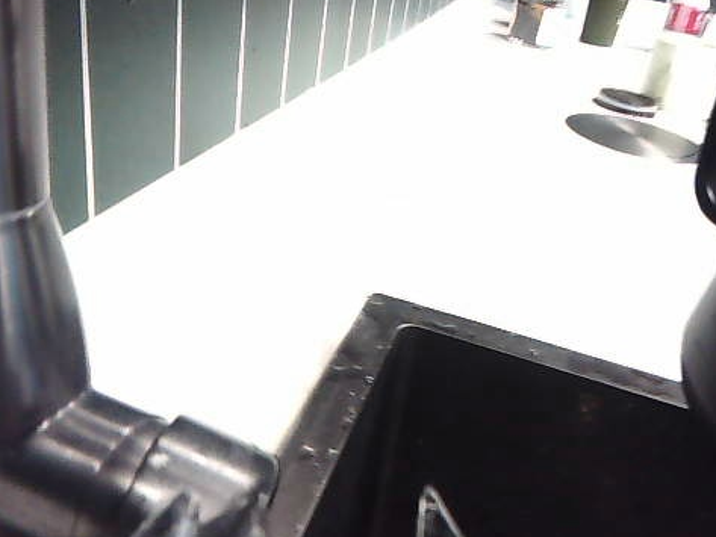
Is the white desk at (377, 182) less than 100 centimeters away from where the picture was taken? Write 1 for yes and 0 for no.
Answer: 1
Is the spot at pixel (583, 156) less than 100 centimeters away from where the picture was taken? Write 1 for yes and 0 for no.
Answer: 1
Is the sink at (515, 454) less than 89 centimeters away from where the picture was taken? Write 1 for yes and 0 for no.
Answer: 1
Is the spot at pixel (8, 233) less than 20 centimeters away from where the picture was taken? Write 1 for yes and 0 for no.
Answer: 1
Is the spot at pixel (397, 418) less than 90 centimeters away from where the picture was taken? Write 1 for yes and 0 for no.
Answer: 1
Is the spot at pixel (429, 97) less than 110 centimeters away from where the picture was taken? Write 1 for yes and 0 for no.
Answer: 1
